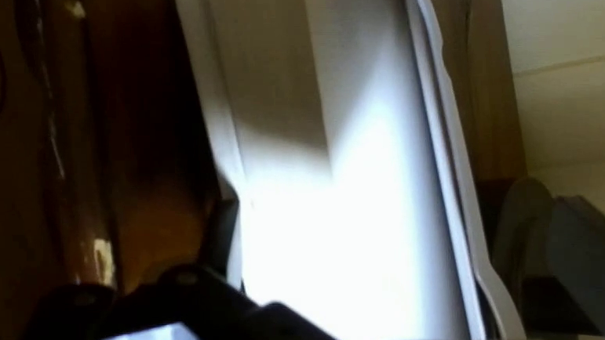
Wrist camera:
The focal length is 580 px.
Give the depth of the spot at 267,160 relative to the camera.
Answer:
Roughly 0.156 m.
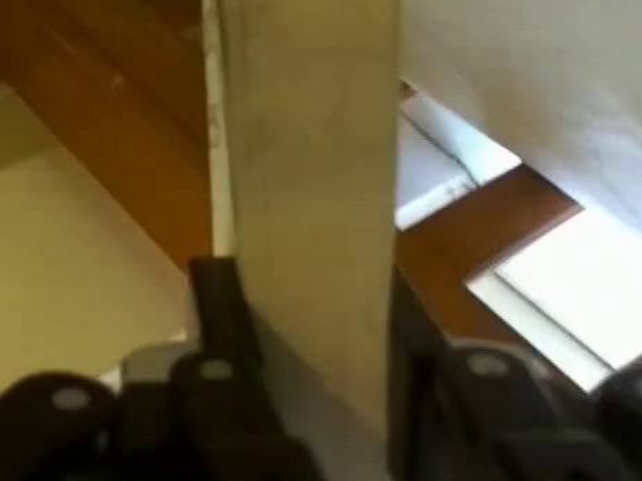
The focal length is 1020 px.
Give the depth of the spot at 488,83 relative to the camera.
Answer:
Roughly 0.431 m.
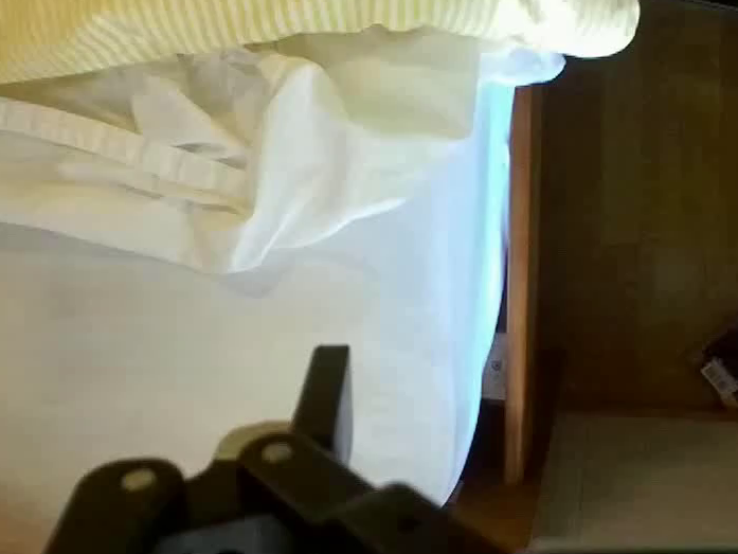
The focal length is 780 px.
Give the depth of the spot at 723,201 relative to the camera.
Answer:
Roughly 1.163 m.
